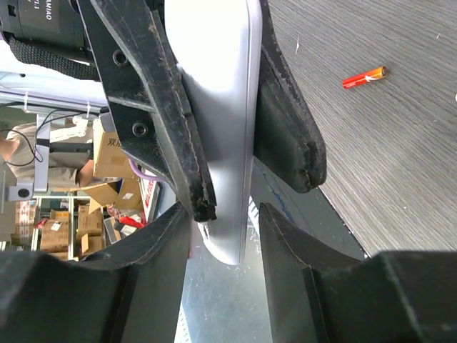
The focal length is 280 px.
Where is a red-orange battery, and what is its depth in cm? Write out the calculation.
Pixel: (364, 76)
Edge pixels: (342, 85), (387, 70)
Apparent span = √((387 − 342)² + (85 − 70)²) = 47 px
Actual span ≈ 4.3 cm
Distance from the camera = focal length × actual span ÷ apparent span = 280 × 4.3 ÷ 47 = 25.6 cm
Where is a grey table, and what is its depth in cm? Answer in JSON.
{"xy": [385, 164], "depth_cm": 25.5}
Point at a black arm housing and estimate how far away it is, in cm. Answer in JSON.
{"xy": [42, 14], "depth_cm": 16.0}
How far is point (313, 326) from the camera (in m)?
0.061
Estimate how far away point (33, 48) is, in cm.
17.3
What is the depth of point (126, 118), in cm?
12.2
